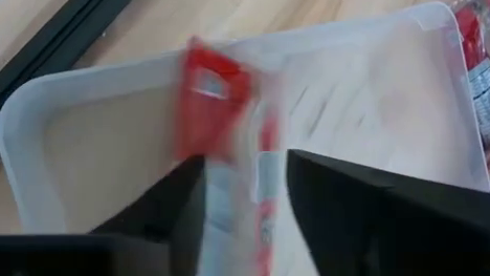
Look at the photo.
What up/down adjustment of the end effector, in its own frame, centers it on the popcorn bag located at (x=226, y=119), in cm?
down: 2
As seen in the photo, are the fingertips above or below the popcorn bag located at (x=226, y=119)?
Below.
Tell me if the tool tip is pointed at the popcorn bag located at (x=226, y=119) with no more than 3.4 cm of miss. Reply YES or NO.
YES.
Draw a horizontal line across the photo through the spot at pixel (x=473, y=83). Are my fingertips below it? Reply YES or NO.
YES.
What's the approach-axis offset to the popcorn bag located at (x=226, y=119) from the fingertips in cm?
10
